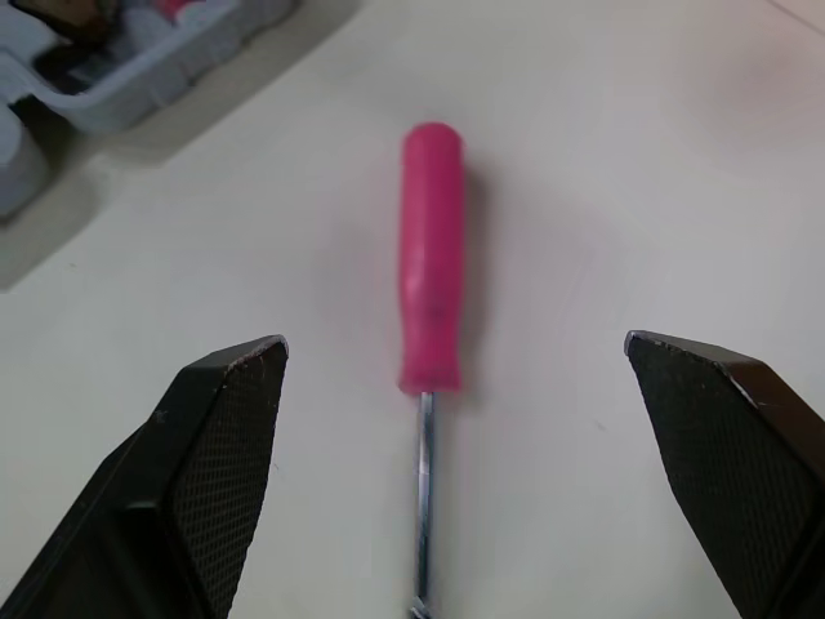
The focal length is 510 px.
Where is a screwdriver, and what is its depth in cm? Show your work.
Position in the image: (431, 274)
Endpoints: (402, 370), (460, 371)
Size in pixels = √((460 − 402)² + (371 − 370)²) = 58 px
True size ≈ 1.7 cm
Distance = focal length × true size / size in pixels = 510 × 1.7 / 58 = 14.9 cm
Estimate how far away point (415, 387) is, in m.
0.14
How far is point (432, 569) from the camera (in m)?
0.14
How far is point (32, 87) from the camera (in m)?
0.15
